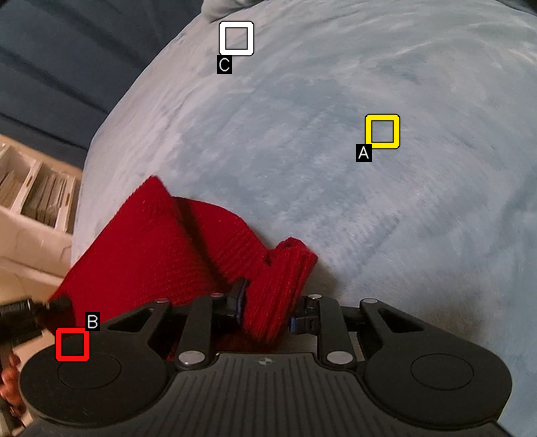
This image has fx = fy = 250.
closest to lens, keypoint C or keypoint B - keypoint B
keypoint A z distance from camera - 15.7 centimeters
